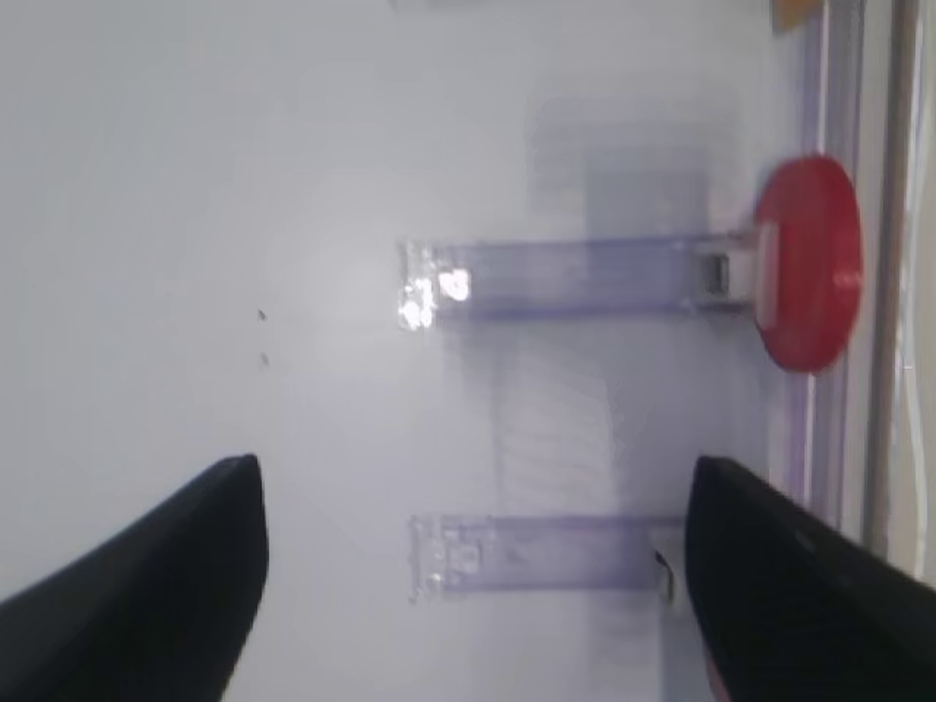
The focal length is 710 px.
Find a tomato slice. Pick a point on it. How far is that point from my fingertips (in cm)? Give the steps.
Where the fingertips would meet: pixel (475, 483), depth: about 12.1 cm
Tomato slice: pixel (808, 261), depth: about 25.2 cm
Ahead = object depth - fingertip depth = 25.2 - 12.1 = 13.1 cm
Right of the fingertips: about 11.7 cm
Down from the fingertips: about -4.8 cm
Distance = sqrt(ahead^2 + right^2 + down^2) = sqrt(13.1^2 + 11.7^2 + (-4.8)^2) = 18.2 cm
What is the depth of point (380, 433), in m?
0.326
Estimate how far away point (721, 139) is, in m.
0.302
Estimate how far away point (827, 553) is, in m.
0.086
